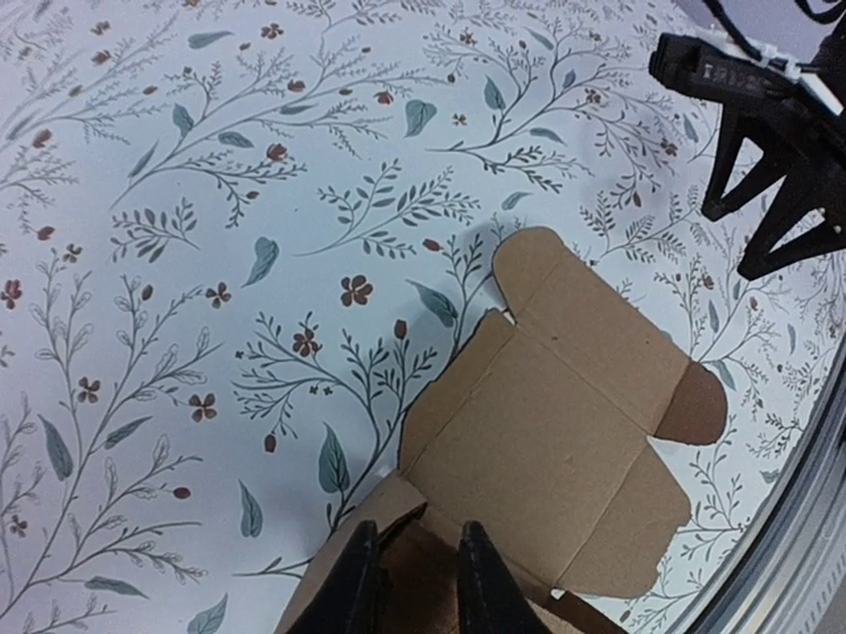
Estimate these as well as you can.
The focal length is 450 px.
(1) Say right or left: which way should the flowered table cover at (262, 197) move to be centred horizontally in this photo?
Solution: right
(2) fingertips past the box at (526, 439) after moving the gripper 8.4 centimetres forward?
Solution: No.
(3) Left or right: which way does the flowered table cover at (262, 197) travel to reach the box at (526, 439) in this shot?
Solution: right
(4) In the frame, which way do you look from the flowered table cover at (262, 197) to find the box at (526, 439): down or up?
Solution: down
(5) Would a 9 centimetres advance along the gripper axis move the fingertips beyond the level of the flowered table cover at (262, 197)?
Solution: No.
